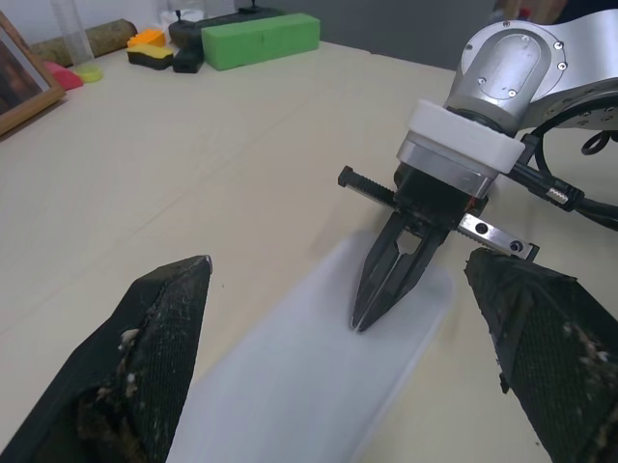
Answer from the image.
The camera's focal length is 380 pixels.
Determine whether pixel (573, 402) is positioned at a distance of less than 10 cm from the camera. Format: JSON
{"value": true}
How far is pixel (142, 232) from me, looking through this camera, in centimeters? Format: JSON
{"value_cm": 31.6}
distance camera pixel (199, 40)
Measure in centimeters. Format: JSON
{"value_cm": 62.6}
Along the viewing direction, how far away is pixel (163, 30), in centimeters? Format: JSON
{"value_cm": 69.7}
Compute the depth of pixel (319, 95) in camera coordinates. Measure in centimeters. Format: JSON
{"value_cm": 53.5}
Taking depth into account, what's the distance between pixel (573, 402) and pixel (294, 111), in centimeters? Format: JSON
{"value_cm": 47.5}
